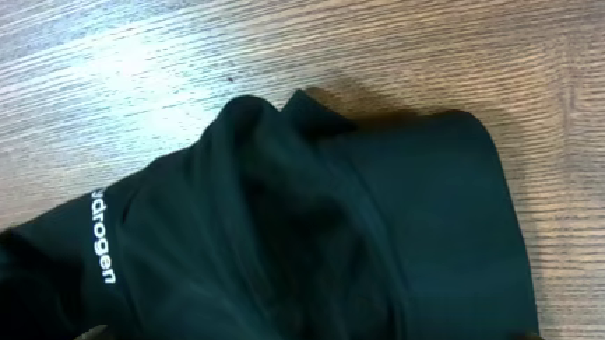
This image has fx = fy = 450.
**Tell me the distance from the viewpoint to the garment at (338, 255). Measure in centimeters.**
Approximately 20.2 centimeters

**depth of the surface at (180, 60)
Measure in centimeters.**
Approximately 23.4 centimeters

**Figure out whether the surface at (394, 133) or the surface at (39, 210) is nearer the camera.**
The surface at (394, 133)

